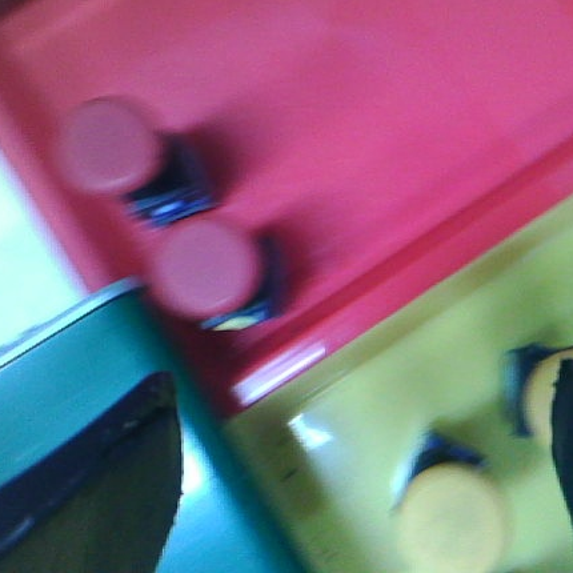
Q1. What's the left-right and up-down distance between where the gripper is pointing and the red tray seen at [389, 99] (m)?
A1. right 0.010, then up 0.021

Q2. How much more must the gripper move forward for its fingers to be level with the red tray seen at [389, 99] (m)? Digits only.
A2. 0.232

